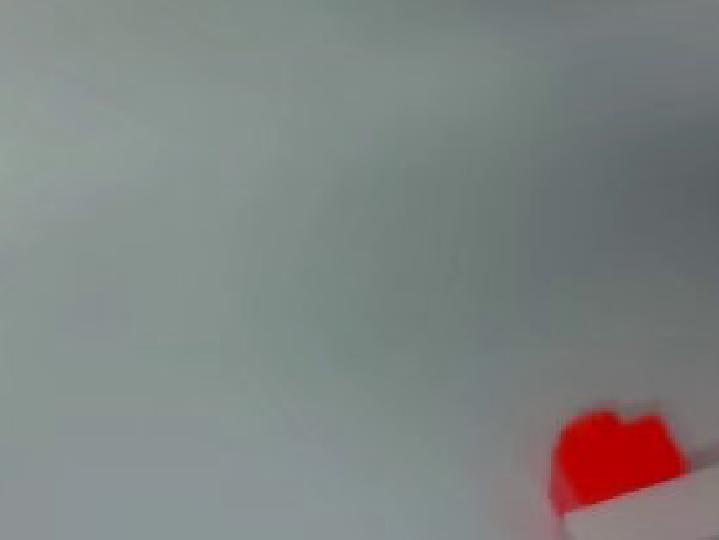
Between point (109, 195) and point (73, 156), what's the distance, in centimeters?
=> 1.1
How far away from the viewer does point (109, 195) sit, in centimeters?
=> 26.4
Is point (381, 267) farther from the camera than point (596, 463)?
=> yep
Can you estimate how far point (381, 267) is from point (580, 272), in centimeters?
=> 3.1
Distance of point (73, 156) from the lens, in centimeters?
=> 26.9
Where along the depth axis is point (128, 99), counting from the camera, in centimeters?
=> 27.5
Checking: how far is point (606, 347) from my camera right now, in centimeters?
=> 24.3
